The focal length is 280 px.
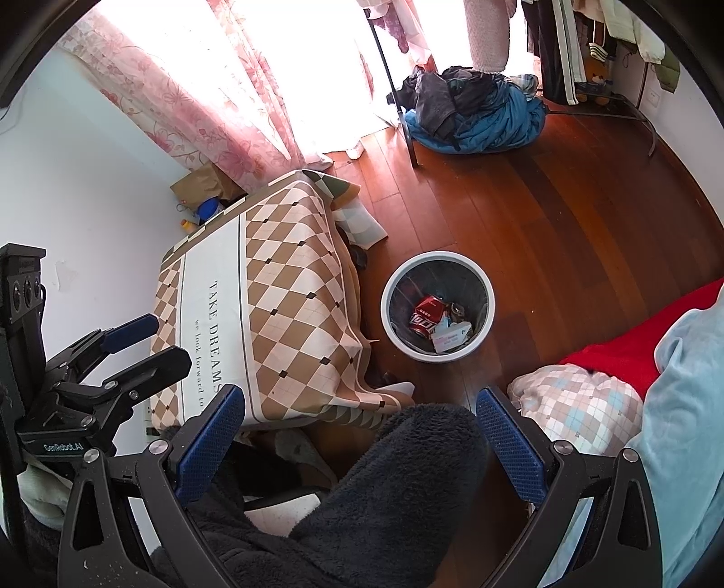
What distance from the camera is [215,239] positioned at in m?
0.664

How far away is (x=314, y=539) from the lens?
289 millimetres

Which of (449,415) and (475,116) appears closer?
(449,415)

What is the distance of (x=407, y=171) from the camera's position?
1.071 m

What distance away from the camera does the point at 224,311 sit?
1.844 ft

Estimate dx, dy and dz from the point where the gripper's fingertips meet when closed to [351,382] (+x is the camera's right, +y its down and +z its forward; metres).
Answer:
(-0.015, 0.103, 0.386)

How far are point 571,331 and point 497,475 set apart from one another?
0.477m

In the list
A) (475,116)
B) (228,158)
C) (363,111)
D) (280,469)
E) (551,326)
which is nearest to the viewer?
(280,469)

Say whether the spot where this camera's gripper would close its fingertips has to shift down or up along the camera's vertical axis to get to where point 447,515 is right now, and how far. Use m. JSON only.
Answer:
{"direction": "down", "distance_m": 0.201}

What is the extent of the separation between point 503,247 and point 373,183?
599mm

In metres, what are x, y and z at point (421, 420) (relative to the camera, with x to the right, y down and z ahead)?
(0.079, 0.142, 0.330)

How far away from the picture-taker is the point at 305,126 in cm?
100.7

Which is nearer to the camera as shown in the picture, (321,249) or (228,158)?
(321,249)

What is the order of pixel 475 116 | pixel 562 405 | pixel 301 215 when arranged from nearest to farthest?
pixel 562 405 → pixel 301 215 → pixel 475 116

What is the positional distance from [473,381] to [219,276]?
2.413 feet

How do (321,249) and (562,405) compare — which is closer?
(562,405)

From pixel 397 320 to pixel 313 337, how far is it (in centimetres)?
25.9

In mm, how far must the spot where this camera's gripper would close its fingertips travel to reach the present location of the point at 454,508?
252

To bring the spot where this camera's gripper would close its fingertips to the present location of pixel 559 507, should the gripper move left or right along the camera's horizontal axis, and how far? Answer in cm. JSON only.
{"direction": "right", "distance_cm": 5.0}

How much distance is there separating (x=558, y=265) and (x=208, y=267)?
1.044 m

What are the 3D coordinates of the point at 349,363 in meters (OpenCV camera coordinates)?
(-0.019, 0.102, 0.509)

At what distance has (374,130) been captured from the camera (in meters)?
1.213

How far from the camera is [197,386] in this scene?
1.733 ft

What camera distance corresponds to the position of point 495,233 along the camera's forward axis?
853 millimetres

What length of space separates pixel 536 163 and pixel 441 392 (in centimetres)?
98.8

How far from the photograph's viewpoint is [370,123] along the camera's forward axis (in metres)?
1.161

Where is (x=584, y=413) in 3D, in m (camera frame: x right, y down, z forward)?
(0.286, 0.133, 0.250)
